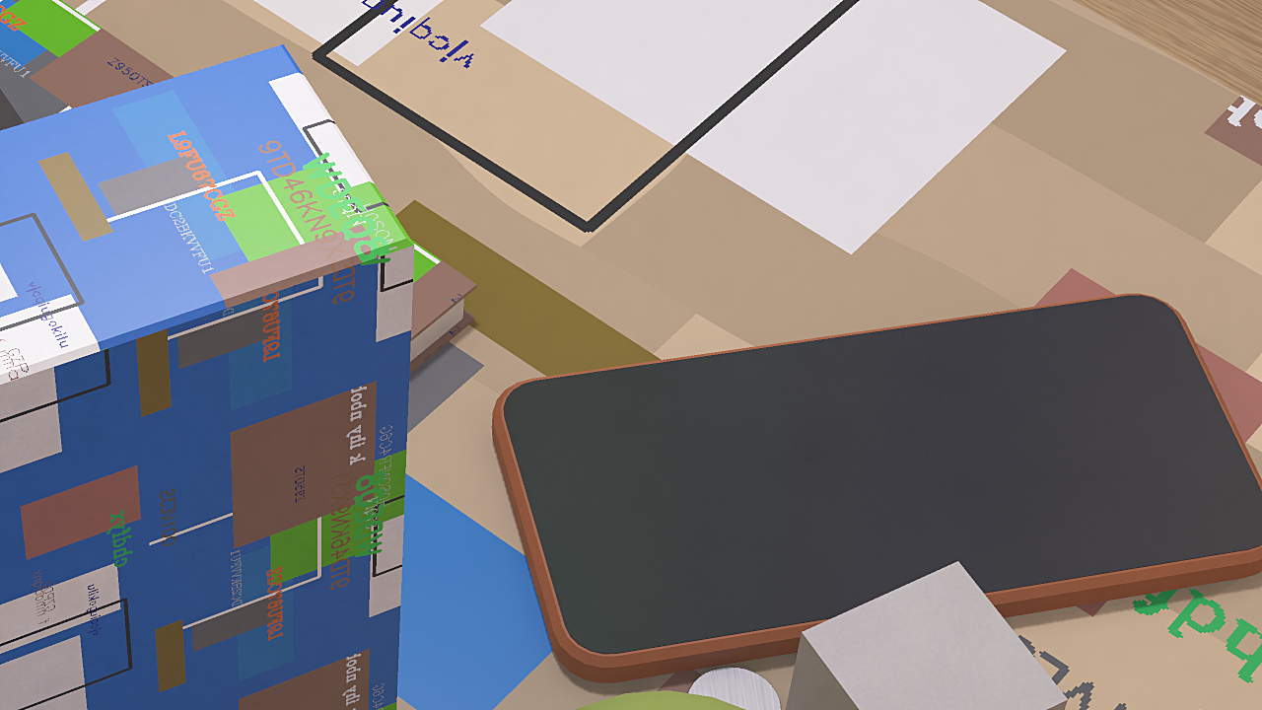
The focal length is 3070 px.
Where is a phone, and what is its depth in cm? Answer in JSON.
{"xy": [873, 480], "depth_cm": 60.1}
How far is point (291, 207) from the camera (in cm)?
39.2
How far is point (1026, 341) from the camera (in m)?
0.628
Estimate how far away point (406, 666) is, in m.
0.574
